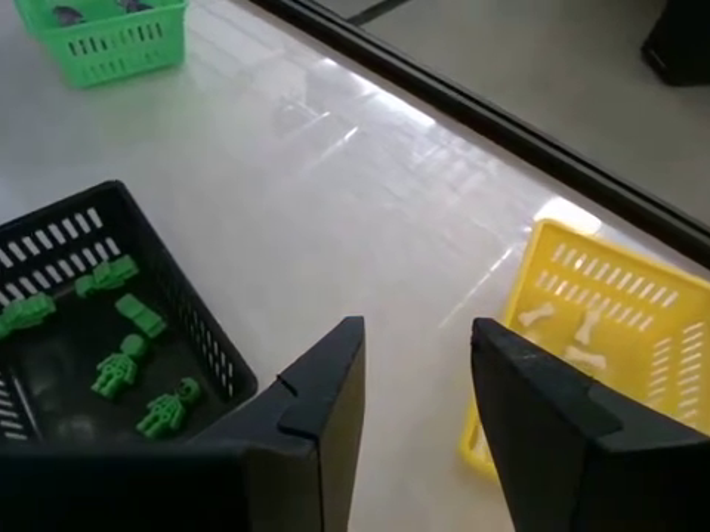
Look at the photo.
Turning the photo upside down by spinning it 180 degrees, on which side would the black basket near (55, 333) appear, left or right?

right

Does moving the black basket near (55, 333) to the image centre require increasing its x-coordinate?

yes

